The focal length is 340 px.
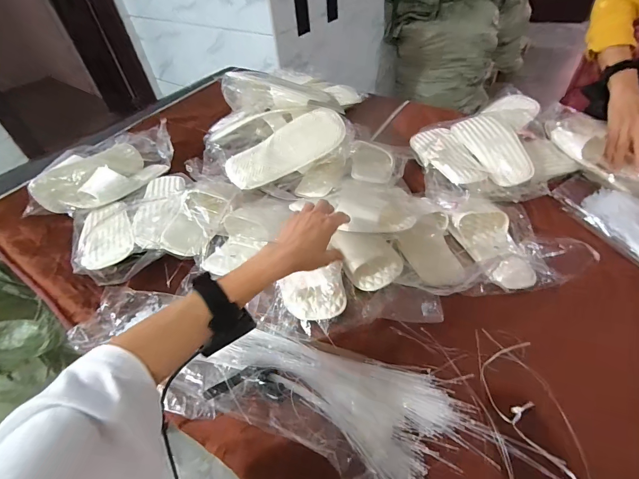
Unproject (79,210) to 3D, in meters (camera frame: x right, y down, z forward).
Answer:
(-0.501, -0.062, 0.704)

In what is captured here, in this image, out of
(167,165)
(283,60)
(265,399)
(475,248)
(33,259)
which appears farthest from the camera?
(283,60)

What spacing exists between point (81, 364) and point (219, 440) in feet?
0.72

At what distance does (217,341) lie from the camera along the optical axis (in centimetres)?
39.5

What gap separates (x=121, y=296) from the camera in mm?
572

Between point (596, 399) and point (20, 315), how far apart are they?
60.95 inches

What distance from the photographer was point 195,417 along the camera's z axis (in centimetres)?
44.6

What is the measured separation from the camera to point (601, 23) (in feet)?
2.46

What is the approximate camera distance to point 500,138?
0.71m

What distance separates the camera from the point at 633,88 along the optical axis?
72.7cm

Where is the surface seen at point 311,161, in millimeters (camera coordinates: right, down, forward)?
(-18, -164, 710)

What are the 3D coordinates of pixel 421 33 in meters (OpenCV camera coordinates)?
(0.724, -1.461, 2.384)

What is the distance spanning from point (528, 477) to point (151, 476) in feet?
1.27

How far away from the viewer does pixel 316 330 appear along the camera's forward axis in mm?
501

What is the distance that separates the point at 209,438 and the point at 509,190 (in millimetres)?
650

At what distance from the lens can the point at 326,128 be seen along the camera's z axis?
73.8 cm

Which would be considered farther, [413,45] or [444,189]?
[413,45]

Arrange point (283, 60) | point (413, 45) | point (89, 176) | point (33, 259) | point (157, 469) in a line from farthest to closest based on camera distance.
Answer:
1. point (413, 45)
2. point (283, 60)
3. point (89, 176)
4. point (33, 259)
5. point (157, 469)

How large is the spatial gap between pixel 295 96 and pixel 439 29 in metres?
2.16

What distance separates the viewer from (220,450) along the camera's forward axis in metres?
0.42

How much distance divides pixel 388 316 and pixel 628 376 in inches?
12.15

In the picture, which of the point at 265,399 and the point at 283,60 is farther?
the point at 283,60

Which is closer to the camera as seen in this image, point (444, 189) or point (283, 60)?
point (444, 189)
